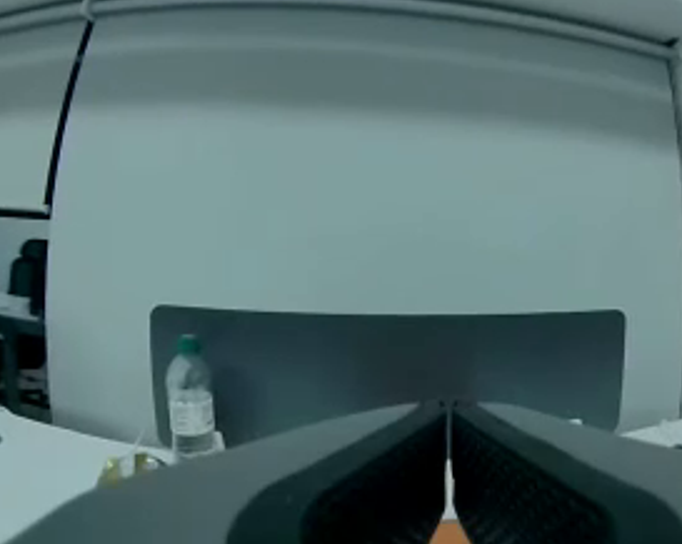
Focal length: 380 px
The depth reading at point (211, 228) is 0.920 m.
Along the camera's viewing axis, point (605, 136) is 0.807 m out.
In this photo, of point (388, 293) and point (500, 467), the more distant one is point (388, 293).
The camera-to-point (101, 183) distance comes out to 0.956 m.
